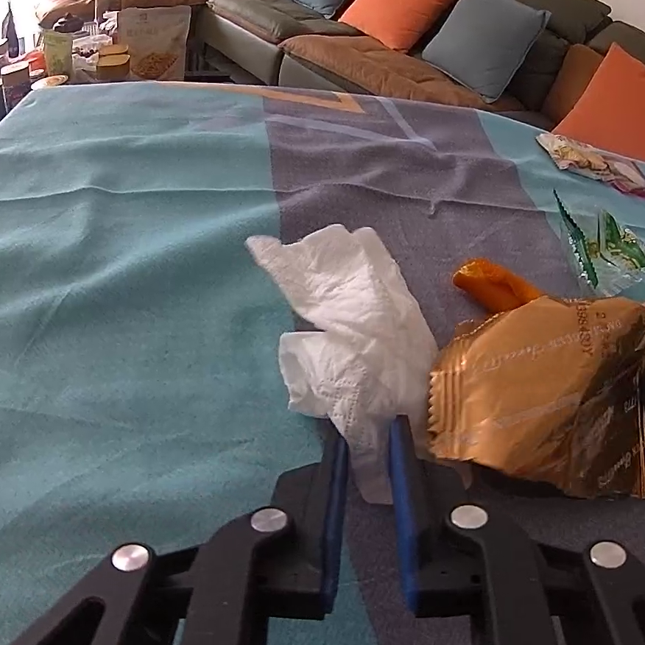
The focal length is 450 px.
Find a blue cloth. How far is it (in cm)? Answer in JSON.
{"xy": [29, 283], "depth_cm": 13.2}
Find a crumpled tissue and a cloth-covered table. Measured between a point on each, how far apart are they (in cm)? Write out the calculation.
Crumpled tissue: at (354, 312), depth ≈ 13.7 cm
Cloth-covered table: at (66, 283), depth ≈ 13.7 cm
Offset across the image ≈ 10.5 cm
Depth offset = 13.7 - 13.7 = 0.0 cm
Total distance = sqrt(offset across the image^2 + depth offset^2) = sqrt(10.5^2 + 0.0^2) = 10.5 cm
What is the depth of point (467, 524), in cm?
7.3
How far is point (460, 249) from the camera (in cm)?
20.7
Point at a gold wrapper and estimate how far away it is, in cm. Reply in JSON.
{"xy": [545, 400], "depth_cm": 12.0}
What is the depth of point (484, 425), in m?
0.12
